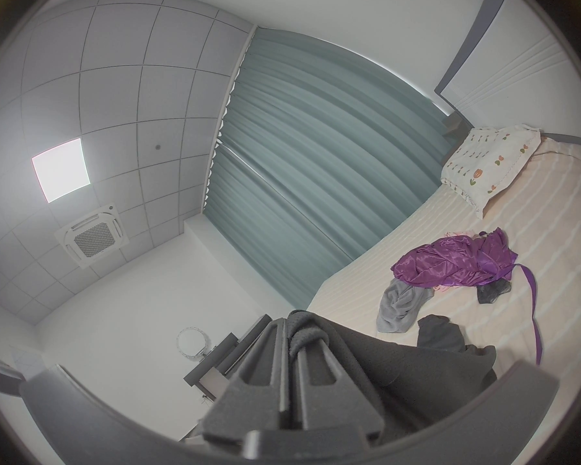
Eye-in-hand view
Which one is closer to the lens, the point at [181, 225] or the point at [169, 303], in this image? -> The point at [169, 303].
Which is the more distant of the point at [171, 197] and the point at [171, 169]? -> The point at [171, 197].
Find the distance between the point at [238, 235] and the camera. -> About 2.95 meters.
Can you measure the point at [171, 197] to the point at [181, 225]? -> About 0.87 meters.
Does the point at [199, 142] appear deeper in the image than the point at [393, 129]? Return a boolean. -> True
